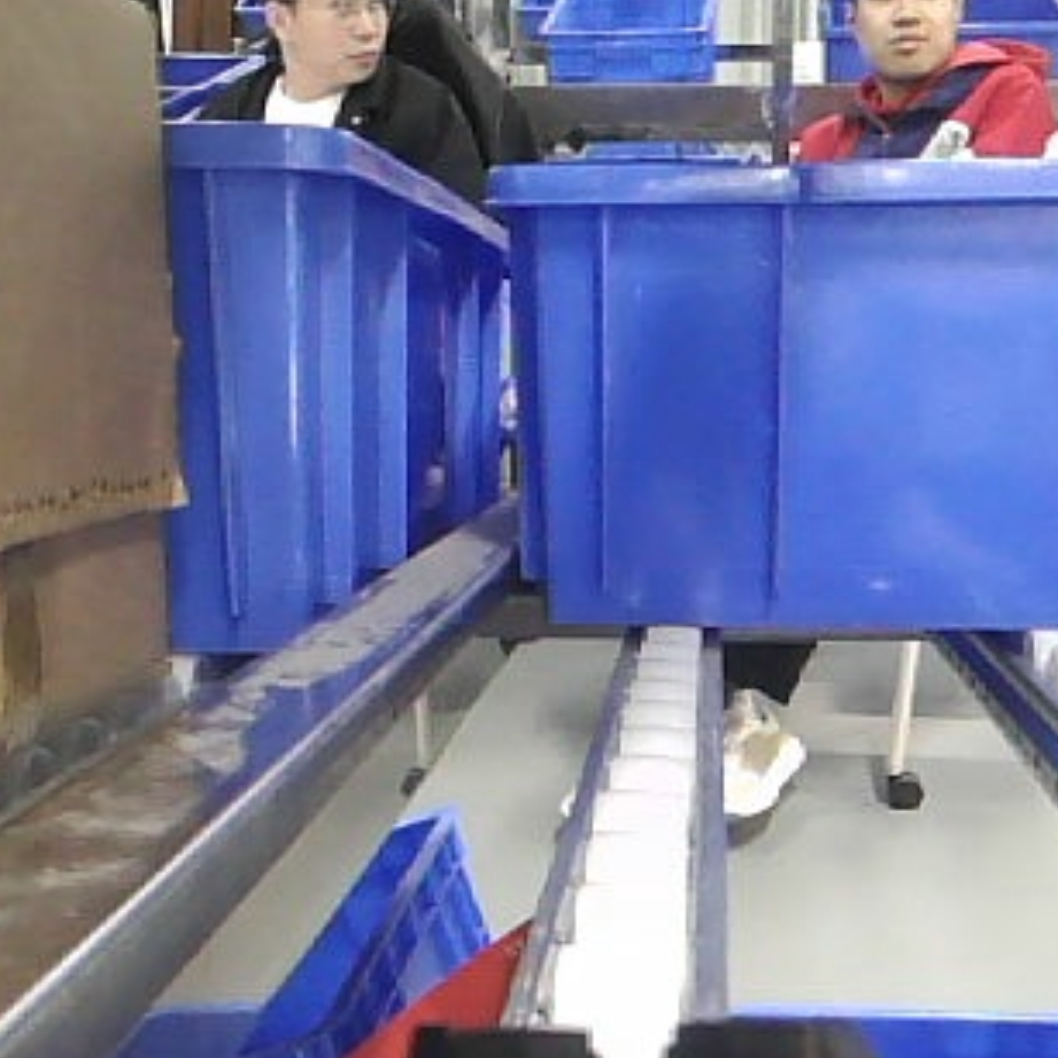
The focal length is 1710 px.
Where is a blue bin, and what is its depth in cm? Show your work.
Location: (1008, 391)
Endpoints: (980, 164), (983, 626)
Apparent size = sqrt((983 - 980)^2 + (626 - 164)^2) = 462 px
True size ≈ 17.2 cm
Depth = focal length * true size / apparent size = 1710 * 17.2 / 462 = 63.7 cm
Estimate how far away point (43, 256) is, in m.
0.444
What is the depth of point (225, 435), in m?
0.597
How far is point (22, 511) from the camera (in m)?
0.428
